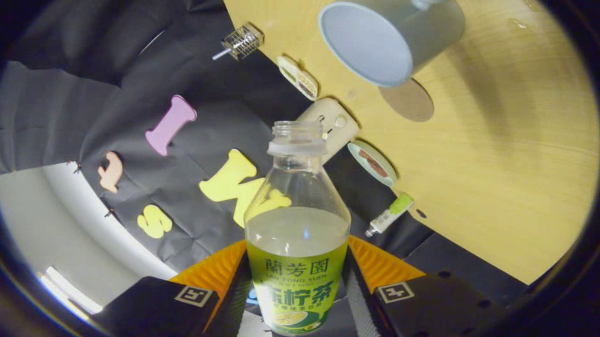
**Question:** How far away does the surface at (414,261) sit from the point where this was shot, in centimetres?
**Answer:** Around 84.2 centimetres

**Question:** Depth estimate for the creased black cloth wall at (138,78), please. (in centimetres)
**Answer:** Around 67.2 centimetres

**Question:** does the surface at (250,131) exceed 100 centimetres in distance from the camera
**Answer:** No

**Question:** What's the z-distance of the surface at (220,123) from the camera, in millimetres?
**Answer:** Around 774 millimetres

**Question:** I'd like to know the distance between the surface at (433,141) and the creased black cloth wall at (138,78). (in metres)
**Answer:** Around 1.170 metres

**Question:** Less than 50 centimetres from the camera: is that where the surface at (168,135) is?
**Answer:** No

